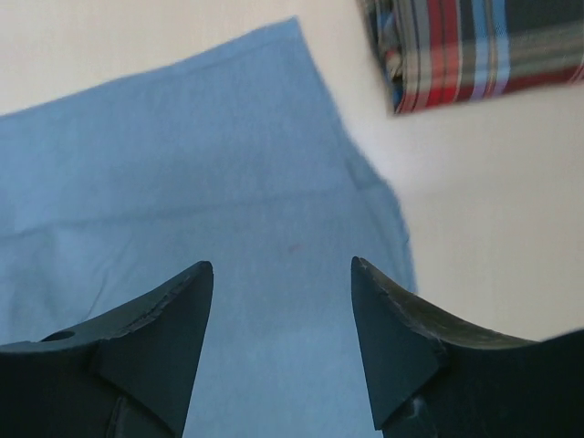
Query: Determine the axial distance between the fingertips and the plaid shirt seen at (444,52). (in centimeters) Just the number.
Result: 13
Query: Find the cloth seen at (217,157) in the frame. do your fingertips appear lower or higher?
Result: lower
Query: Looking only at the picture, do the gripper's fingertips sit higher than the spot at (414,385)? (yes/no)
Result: yes
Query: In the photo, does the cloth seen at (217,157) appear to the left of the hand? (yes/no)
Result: yes
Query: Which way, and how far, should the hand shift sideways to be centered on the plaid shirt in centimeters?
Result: right 10
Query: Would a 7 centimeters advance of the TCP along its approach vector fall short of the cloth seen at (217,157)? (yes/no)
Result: yes
